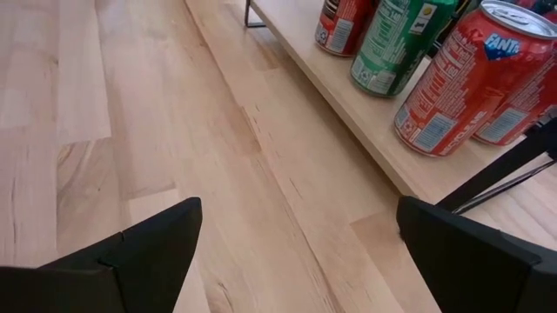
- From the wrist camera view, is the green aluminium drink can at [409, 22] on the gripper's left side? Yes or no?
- No.
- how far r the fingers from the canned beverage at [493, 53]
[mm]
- 183 mm.
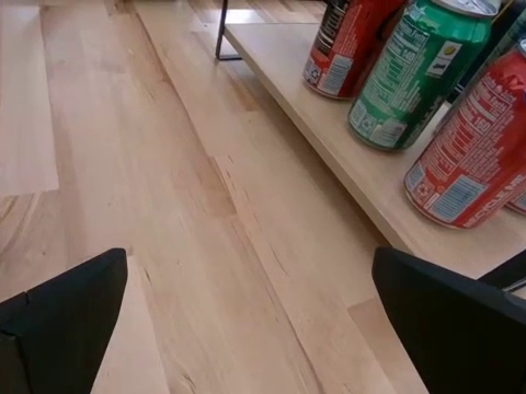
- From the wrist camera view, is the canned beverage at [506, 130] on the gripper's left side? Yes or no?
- No.
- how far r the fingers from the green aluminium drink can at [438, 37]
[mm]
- 234 mm.
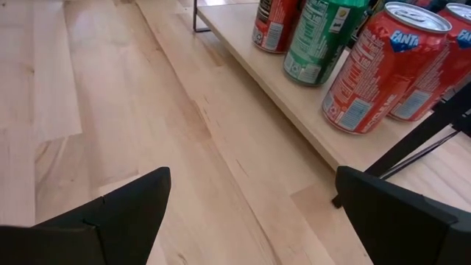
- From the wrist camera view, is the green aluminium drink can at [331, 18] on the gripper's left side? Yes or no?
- No.
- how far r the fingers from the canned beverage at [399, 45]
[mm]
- 173 mm.
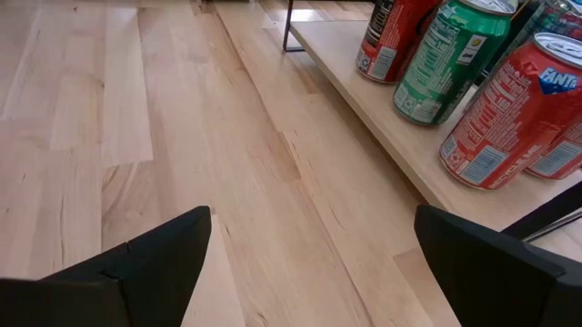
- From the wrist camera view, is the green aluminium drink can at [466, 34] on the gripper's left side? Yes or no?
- No.
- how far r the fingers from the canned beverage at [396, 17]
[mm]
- 285 mm.
